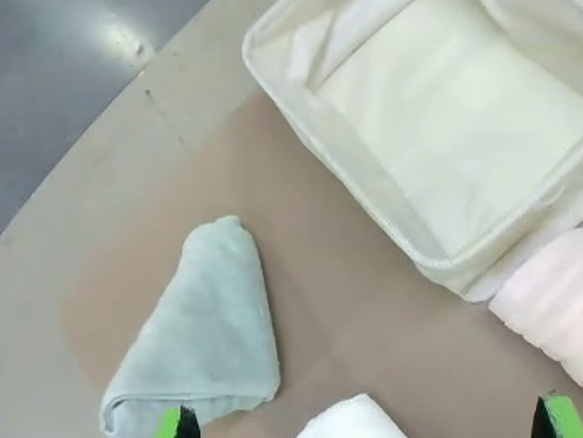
Question: Pixel (177, 69) is how far from the camera? Use metres. A rough figure will do. Number only.
Answer: 1.88

Question: How do pixel (57, 19) and pixel (184, 116) compare, which is closer to the camera?
Answer: pixel (184, 116)

Question: Depth check: is pixel (523, 296) in front of pixel (308, 376) from the camera's point of view? Write 1 for yes and 0 for no.
Answer: 1

